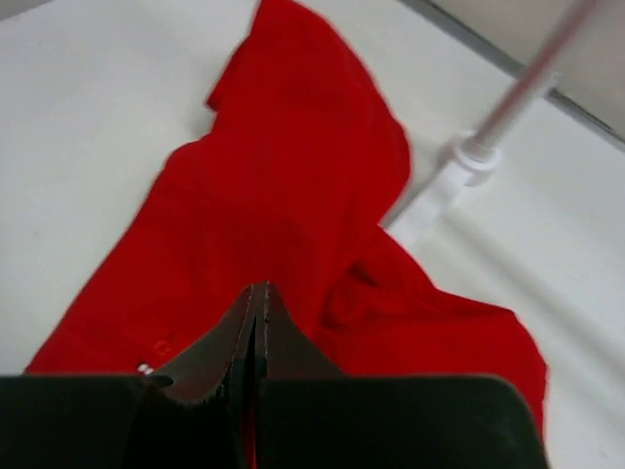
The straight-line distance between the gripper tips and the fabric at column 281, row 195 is 23.8 cm.
